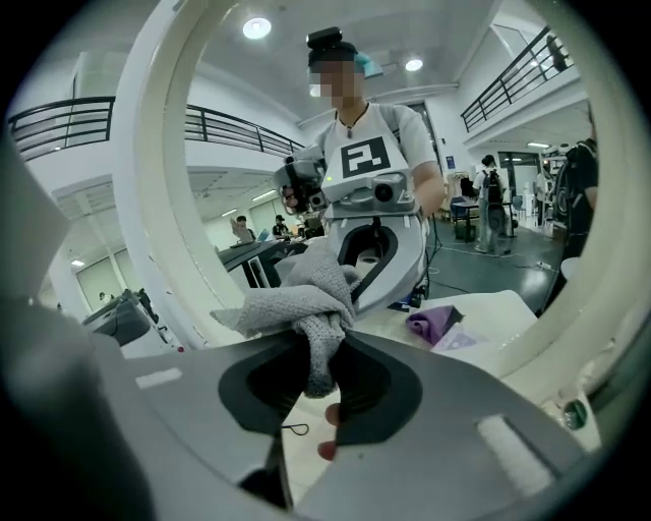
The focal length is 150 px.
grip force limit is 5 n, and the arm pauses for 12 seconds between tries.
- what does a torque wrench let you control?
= it lets you control how tightly a bolt or nut is turned.
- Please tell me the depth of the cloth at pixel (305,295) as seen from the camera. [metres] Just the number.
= 0.092
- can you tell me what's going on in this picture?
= a fisheye view shows a gripper holding a grey cloth over a white table, with a person wearing a cap facing it and other people in the large white room behind.
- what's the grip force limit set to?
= the grip force limit is 5 n.
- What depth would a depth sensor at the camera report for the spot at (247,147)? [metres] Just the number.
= 2.811
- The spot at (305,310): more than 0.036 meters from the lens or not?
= Yes.
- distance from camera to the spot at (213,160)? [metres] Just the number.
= 2.097
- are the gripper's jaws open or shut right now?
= they're closed on a grey cloth.
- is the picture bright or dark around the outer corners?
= dark, almost black
